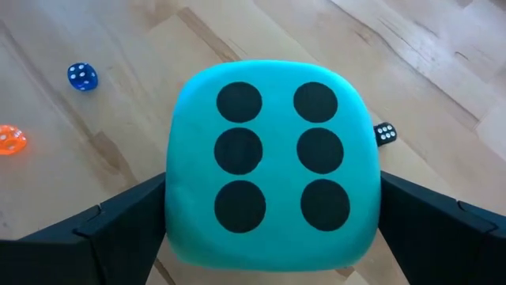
Operator: Current distance from fingertips to the teal die? Tell me briefly.
Robot: The distance separating the teal die from the fingertips is 0.9 inches.
